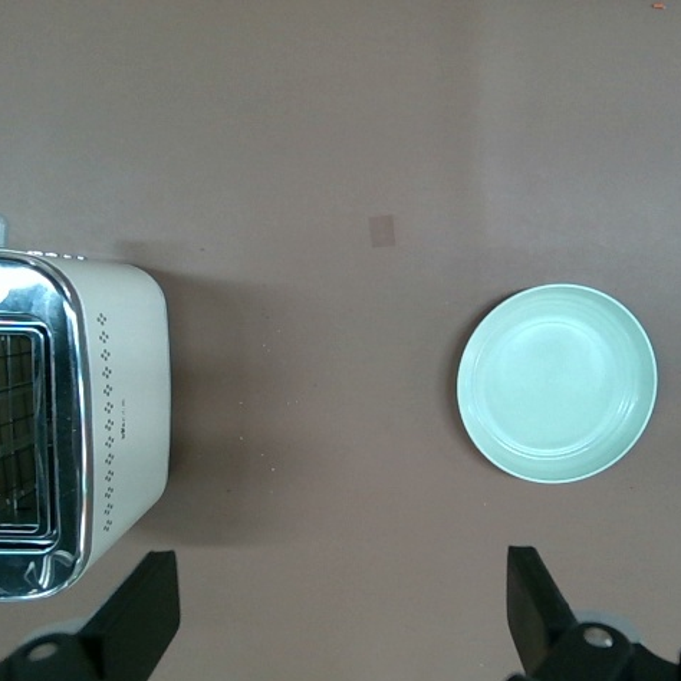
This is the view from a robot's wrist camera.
(1) If the image were rotated 180 degrees, which side would the toaster be on, left or right?
Solution: right
(2) If the camera were level and pointing due north, would the toaster be toward the east or west?
Solution: west
